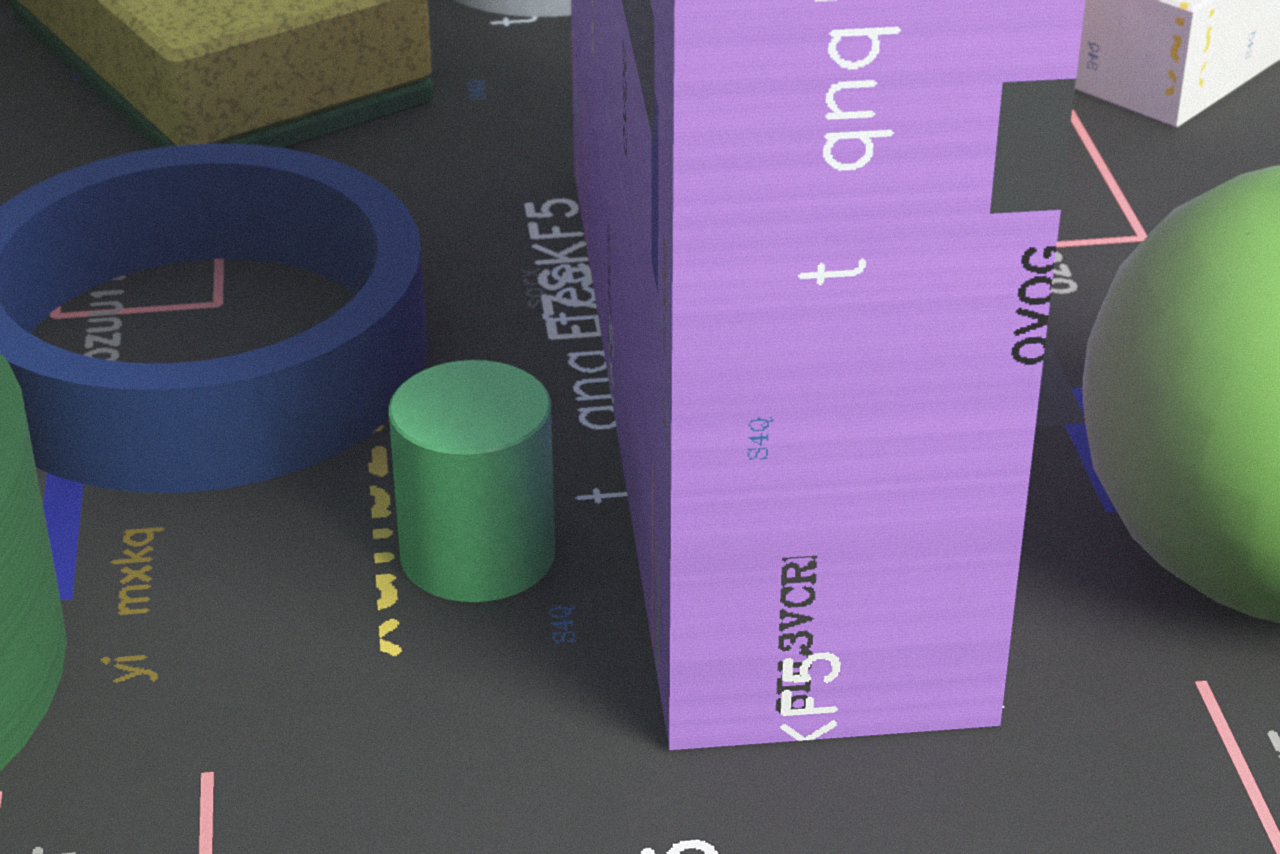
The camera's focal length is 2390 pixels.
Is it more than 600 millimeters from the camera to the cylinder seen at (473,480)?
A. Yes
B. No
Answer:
B.
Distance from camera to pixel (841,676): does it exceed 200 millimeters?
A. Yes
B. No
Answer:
A.
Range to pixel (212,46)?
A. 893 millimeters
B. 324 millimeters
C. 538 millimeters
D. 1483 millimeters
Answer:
C.
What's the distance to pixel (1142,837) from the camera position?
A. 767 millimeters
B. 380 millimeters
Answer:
B.
